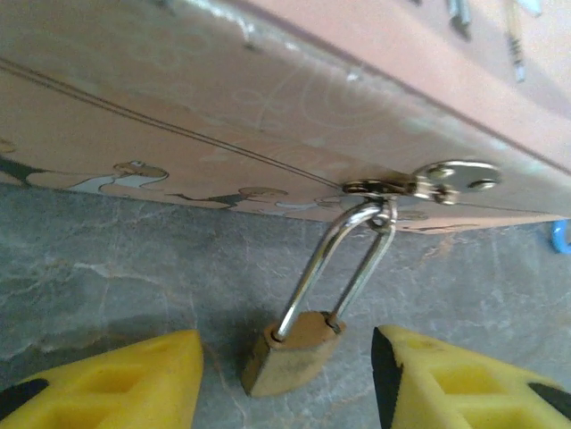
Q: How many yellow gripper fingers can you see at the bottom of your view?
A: two
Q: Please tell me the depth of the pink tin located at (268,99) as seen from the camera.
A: That's 4.4 cm.
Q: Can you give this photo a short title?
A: Padlock hanging from a pink box's latch
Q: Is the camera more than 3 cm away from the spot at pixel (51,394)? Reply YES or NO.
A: YES
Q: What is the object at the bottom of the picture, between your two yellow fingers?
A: a padlock
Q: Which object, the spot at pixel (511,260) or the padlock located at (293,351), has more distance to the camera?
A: My answer is the spot at pixel (511,260).
